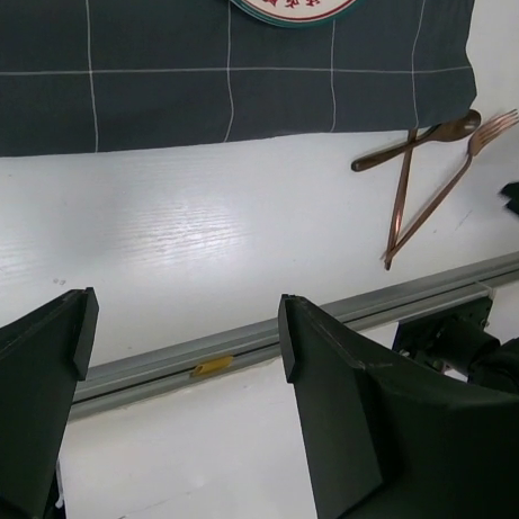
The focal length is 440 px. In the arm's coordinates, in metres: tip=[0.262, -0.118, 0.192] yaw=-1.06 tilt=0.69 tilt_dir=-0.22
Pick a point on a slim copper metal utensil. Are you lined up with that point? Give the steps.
Slim copper metal utensil: pixel (399, 206)
Where the gripper would land, going straight down: (66, 186)
Offset right in the image ≈ 0.335 m
Offset up in the image ≈ -0.058 m
Image right, in the arm's axes = (cos(yaw), sin(yaw)) = (cos(-1.06), sin(-1.06)) = (0.489, -0.872)
Image up, in the arm's axes = (-sin(yaw), cos(yaw)) = (0.872, 0.489)
Move = offset right × image right + offset up × image up = 0.335 × (0.489, -0.872) + (-0.058) × (0.872, 0.489) = (0.113, -0.320) m
New position = tip + move = (0.262, -0.118) + (0.113, -0.320) = (0.375, -0.438) m
Distance to move = √(0.113² + (-0.320)²) = 0.339 m
Lined up (within 0.02 m)? 0.339 ≥ 0.02, so no
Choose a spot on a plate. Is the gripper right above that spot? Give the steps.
Plate: pixel (284, 1)
Where the gripper would land, going straight down: (66, 186)
Offset right in the image ≈ 0.157 m
Offset up in the image ≈ 0.118 m
Image right, in the arm's axes = (cos(yaw), sin(yaw)) = (cos(-1.06), sin(-1.06)) = (0.489, -0.872)
Image up, in the arm's axes = (-sin(yaw), cos(yaw)) = (0.872, 0.489)
Move = offset right × image right + offset up × image up = 0.157 × (0.489, -0.872) + 0.118 × (0.872, 0.489) = (0.180, -0.079) m
New position = tip + move = (0.262, -0.118) + (0.180, -0.079) = (0.442, -0.197) m
Distance to move = √(0.180² + (-0.079)²) = 0.197 m
Lined up (within 0.02 m)? 0.197 ≥ 0.02, so no
